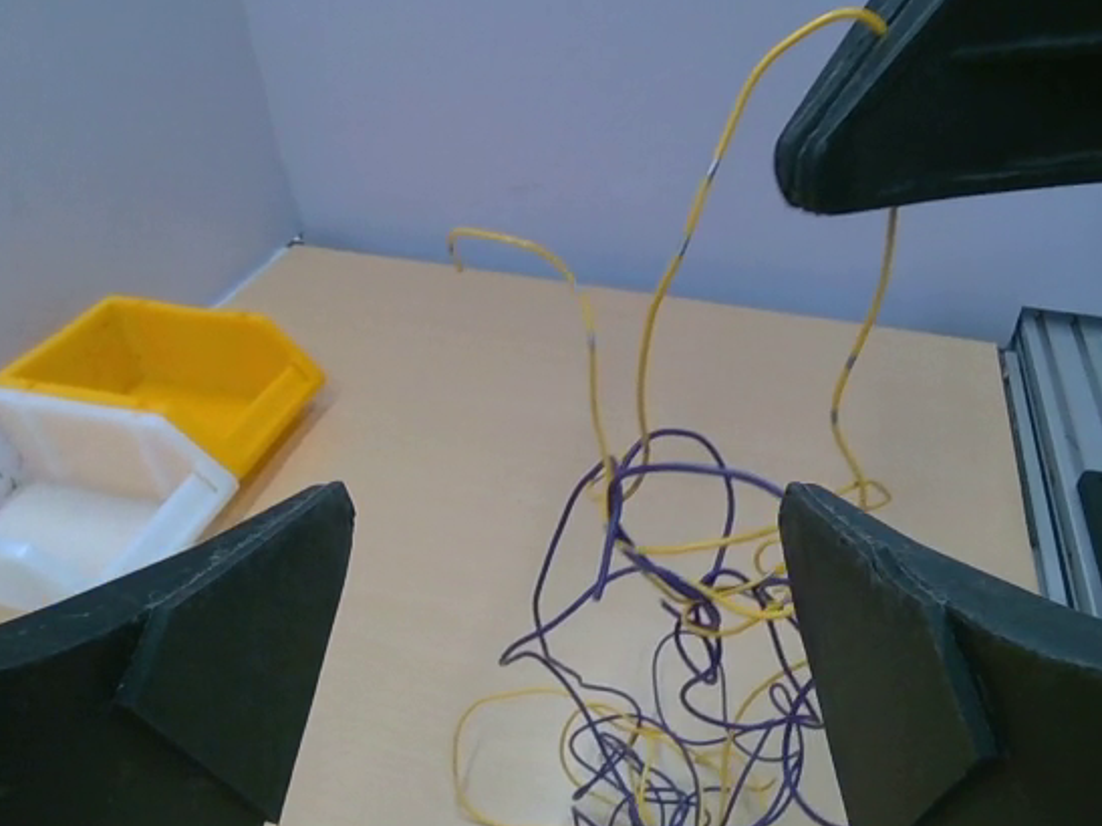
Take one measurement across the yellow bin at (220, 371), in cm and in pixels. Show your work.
True size ~ 18.7 cm
Edges: (65, 326), (297, 414)
Size in pixels = sqrt((297 - 65)**2 + (414 - 326)**2) = 248 px
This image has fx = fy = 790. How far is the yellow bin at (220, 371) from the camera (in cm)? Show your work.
Depth = focal length * true size / size in pixels = 790 * 18.7 / 248 = 59.6 cm
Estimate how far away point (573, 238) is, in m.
0.78
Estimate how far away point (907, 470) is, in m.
0.57
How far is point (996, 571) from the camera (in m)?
0.50
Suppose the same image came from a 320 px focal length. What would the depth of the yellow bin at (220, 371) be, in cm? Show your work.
Depth = focal length * true size / size in pixels = 320 * 18.7 / 248 = 24.1 cm
